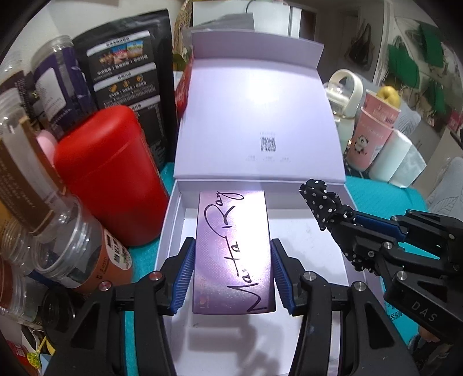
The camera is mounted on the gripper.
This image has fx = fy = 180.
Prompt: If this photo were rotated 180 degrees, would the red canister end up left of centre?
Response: no

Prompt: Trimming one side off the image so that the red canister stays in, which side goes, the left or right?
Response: right

